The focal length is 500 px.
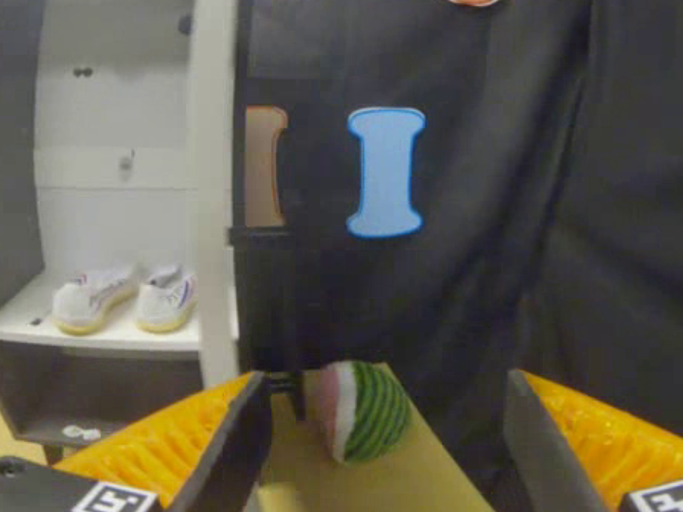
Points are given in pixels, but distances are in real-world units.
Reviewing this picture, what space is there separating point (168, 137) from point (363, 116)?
15.11 inches

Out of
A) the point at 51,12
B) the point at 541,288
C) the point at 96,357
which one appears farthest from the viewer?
the point at 541,288

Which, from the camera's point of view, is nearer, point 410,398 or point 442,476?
point 442,476

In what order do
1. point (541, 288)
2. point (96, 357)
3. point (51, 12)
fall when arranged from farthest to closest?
1. point (541, 288)
2. point (96, 357)
3. point (51, 12)

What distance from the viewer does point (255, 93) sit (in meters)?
0.907

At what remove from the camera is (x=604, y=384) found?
0.939 m

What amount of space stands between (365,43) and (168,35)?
14.86 inches

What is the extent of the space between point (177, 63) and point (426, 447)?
845 mm

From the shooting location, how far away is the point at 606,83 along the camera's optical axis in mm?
867

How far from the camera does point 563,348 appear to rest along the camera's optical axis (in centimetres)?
106.0

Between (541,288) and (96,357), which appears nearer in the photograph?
(96,357)

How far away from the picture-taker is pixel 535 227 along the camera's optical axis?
105.7 centimetres

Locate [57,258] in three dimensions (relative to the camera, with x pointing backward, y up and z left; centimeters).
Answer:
(-78.5, -2.4, 50.3)

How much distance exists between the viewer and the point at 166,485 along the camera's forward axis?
9.0cm

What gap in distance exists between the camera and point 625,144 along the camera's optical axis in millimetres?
842

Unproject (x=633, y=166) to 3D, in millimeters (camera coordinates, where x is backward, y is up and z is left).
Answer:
(-830, 183, -560)

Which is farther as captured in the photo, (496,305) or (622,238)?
(496,305)

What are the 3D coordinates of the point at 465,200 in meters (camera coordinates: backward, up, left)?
(-1.010, 0.130, -0.257)

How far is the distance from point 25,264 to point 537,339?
110.5 centimetres

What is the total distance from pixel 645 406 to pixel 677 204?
470 millimetres

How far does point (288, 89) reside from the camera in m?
0.905

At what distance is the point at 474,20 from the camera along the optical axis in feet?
2.843

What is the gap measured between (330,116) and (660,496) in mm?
940
